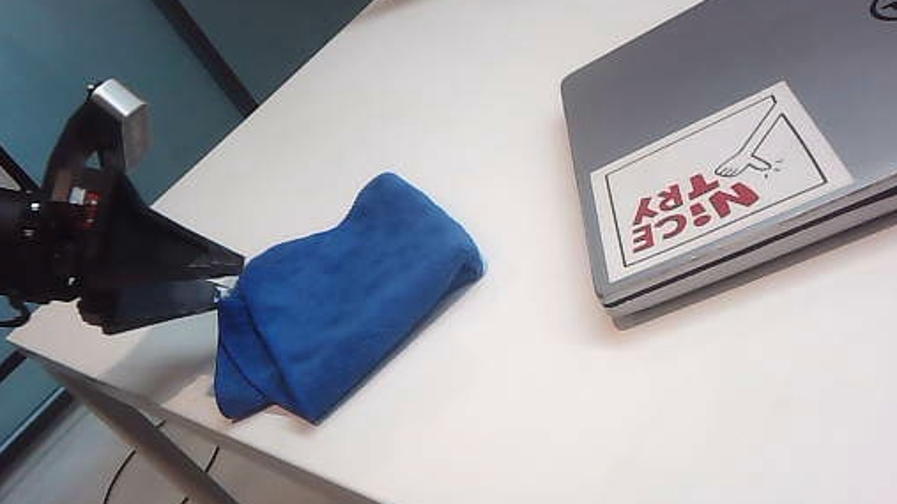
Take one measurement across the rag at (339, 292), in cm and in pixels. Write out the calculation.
Actual size: about 17.0 cm
Opposite edges: (218, 403), (437, 203)
Size in the image = sqrt((437 - 218)^2 + (403 - 203)^2) = 297 px
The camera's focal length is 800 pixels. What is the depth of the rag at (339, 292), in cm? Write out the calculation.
Depth = focal length * actual size / size in the image = 800 * 17.0 / 297 = 45.8 cm
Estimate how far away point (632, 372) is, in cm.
29.7
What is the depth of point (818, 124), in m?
0.314
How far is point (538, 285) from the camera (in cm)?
37.3
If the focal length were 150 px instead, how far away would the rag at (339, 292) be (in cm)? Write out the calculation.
Depth = focal length * actual size / size in the image = 150 * 17.0 / 297 = 8.6 cm
